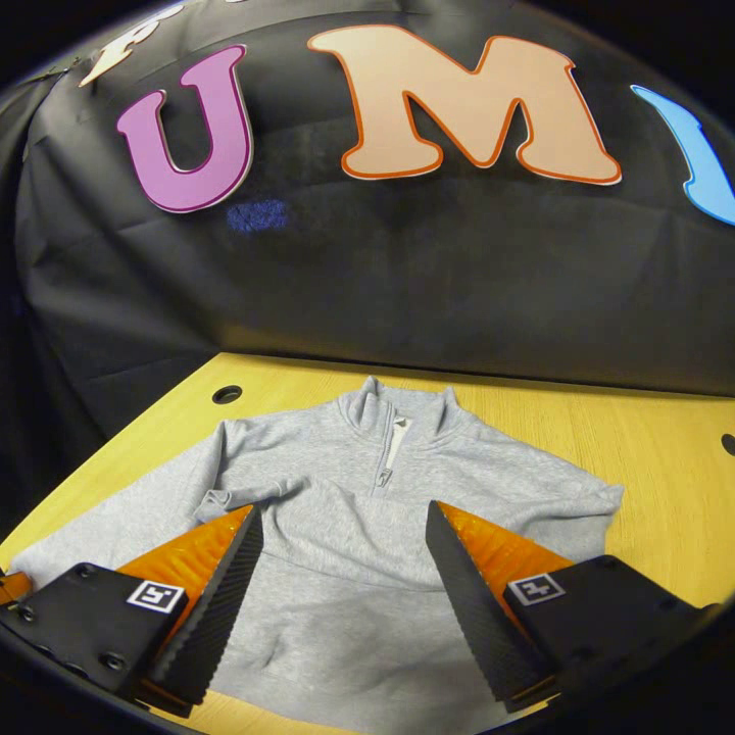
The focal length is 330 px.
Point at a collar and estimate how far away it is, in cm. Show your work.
Location: (381, 401)
Opposite edges: (339, 404), (467, 421)
Span in the image = √((467 - 339)² + (421 - 404)²) = 129 px
Real span ≈ 17.6 cm
Depth = focal length · real span / span in the image = 330 · 17.6 / 129 = 45.0 cm
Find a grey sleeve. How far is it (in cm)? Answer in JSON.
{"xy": [141, 517], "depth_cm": 29.5}
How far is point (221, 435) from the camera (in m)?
0.415
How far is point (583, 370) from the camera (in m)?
0.401
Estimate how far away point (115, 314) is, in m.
0.544
